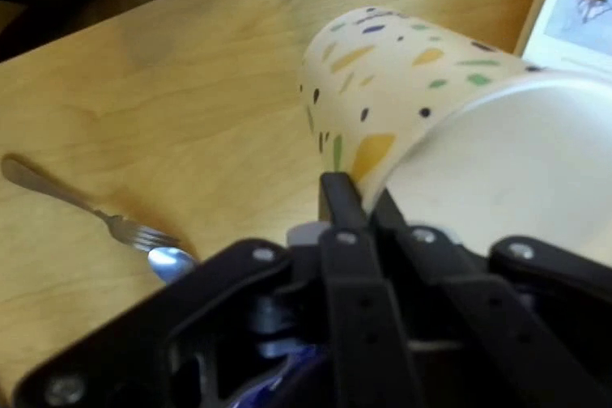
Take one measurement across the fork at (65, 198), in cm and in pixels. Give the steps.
Real size ≈ 19.5 cm
Edges: (1, 166), (161, 246)
Size in the image = √((161 − 1)² + (246 − 166)²) = 179 px
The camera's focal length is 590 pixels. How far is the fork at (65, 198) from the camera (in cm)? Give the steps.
Distance from the camera = focal length × real size / size in the image = 590 × 19.5 / 179 = 64.3 cm
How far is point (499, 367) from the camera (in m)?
0.083
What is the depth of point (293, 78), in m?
0.584
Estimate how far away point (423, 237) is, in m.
0.127
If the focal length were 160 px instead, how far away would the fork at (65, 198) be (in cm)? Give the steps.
Distance from the camera = focal length × real size / size in the image = 160 × 19.5 / 179 = 17.4 cm
